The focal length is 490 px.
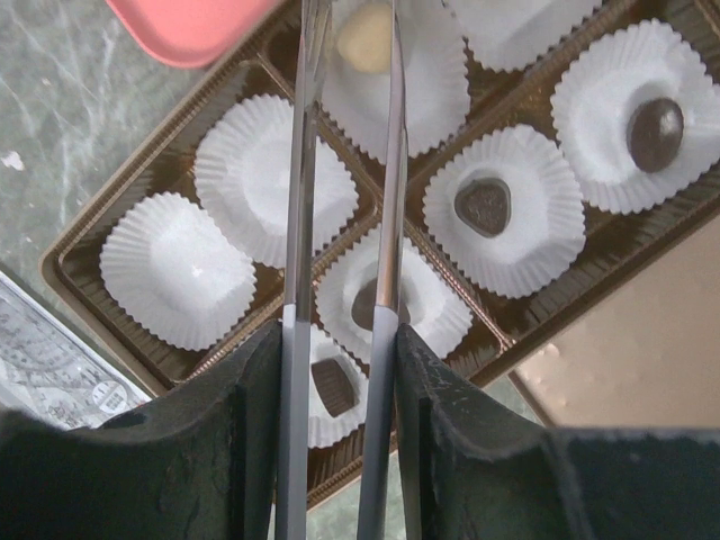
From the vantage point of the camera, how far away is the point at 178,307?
295mm

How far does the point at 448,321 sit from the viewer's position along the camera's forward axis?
28.1 cm

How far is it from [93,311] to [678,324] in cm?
33.4

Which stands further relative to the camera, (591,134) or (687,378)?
(687,378)

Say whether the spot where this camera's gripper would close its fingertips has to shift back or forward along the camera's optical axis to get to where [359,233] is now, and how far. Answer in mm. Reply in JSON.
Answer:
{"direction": "forward", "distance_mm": 107}

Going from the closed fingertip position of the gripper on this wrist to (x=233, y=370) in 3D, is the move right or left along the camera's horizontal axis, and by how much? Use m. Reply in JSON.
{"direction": "left", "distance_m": 0.021}

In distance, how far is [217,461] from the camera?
7.5 centimetres

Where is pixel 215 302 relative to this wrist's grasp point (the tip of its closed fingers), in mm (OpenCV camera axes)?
(-84, 2, 152)

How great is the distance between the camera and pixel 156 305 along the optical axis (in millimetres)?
288

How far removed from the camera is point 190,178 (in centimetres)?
27.0

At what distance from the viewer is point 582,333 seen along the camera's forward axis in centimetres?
29.2

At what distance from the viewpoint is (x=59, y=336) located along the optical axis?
31.9cm

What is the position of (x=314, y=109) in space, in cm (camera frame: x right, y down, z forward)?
(-1.4, -5.0, 15.2)

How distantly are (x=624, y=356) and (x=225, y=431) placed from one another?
0.927ft

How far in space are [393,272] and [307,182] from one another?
0.037 meters

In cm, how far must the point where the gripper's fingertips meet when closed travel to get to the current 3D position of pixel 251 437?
5.8

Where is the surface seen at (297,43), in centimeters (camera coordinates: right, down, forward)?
(-3.0, -11.0, 23.5)

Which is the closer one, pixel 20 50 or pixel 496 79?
pixel 496 79

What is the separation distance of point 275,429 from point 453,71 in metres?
0.194

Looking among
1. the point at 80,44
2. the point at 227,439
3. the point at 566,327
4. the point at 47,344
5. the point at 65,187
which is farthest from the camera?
the point at 47,344

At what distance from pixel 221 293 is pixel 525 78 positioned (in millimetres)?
208

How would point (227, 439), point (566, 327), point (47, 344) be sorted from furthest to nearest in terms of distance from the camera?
point (47, 344) > point (566, 327) > point (227, 439)

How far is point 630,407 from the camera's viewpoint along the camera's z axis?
30.1 cm

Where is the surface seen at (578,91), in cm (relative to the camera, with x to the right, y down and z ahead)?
(10.9, -8.9, 24.0)

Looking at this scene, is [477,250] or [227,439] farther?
[477,250]

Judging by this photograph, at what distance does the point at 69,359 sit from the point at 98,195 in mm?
147

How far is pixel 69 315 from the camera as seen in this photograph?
1.050ft
